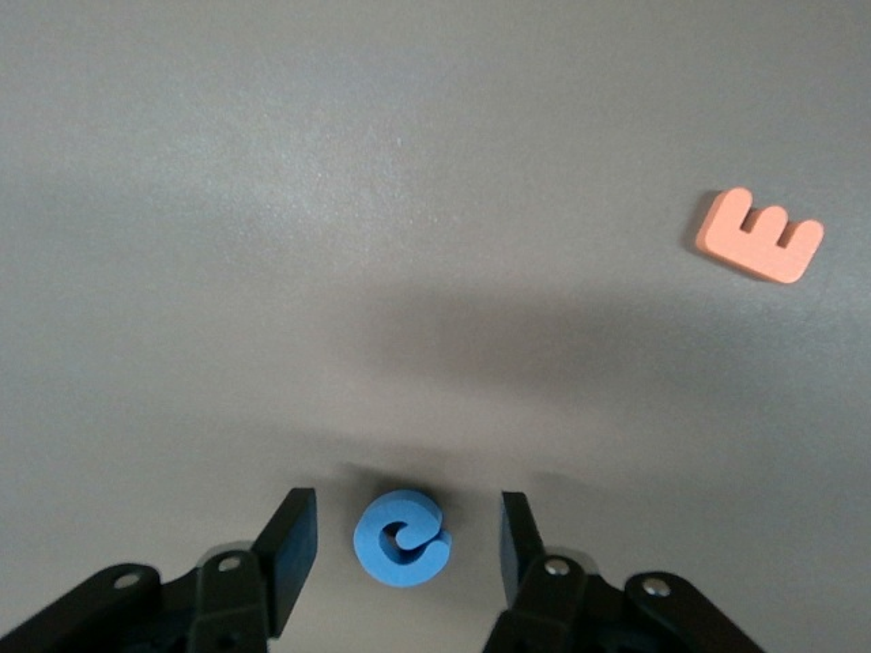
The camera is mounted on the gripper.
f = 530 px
Q: How far does the hand need to go straight ahead to be even with the blue C-shaped letter @ (400, 540)? Tell me briefly.
A: 0.013 m or so.
Q: From the jaws, how far left or right is the blue C-shaped letter @ (400, 540)? Tell me briefly.
A: Just about 0.003 m left.
